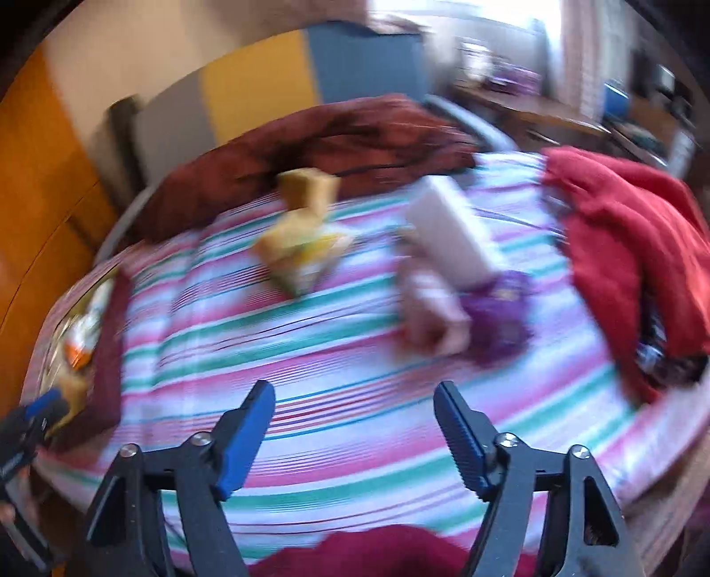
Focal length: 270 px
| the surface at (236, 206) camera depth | 419 mm |
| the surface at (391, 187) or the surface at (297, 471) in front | The surface at (297, 471) |
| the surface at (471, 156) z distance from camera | 336 mm |
